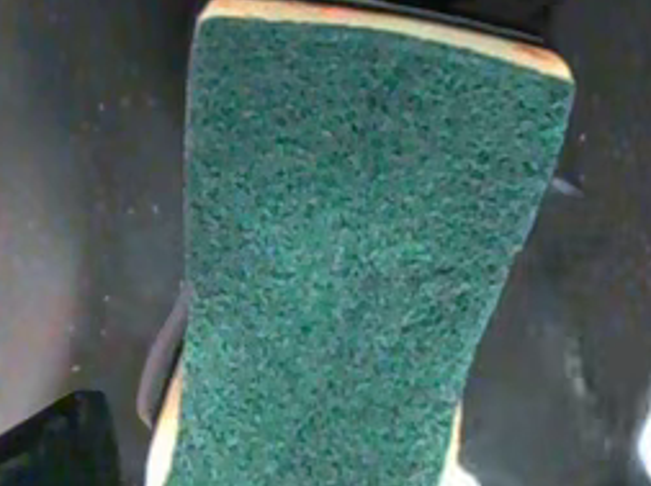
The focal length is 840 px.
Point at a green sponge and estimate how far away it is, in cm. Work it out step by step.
Location: (374, 114)
Endpoints: (188, 258), (490, 313)
Size in the image = √((490 - 188)² + (313 - 258)²) = 307 px
Physical size ≈ 4.7 cm
Depth = focal length × physical size / size in the image = 840 × 4.7 / 307 = 12.9 cm
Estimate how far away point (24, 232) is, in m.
0.153
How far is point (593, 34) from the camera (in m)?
0.150
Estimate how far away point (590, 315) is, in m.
0.166
